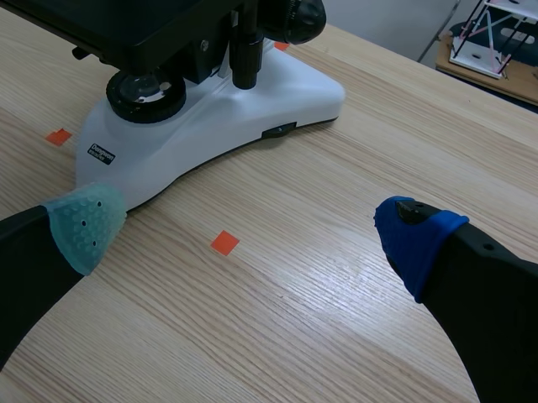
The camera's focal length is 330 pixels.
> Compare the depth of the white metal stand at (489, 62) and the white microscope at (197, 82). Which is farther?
the white metal stand
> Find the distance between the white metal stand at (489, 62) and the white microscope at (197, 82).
106.1cm
